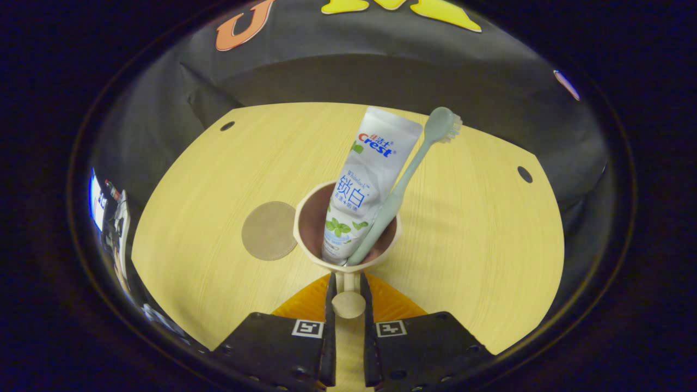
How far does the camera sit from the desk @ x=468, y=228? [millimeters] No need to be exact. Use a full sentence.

Relative to the camera, the desk @ x=468, y=228 sits at a depth of 202mm.

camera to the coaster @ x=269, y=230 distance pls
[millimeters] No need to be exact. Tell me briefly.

The camera sees the coaster @ x=269, y=230 at a depth of 215mm.

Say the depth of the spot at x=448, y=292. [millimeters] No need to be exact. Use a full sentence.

From where the picture was taken, the spot at x=448, y=292 is about 158mm away.

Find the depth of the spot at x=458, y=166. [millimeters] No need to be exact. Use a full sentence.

The photo places the spot at x=458, y=166 at a depth of 268mm.

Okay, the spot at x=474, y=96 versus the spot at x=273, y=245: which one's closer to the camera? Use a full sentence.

Comparing the spot at x=474, y=96 with the spot at x=273, y=245, the nearer to the camera is the spot at x=273, y=245.

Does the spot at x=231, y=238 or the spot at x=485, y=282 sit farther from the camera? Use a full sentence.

Between the spot at x=485, y=282 and the spot at x=231, y=238, the one that lies farther from the camera is the spot at x=231, y=238.

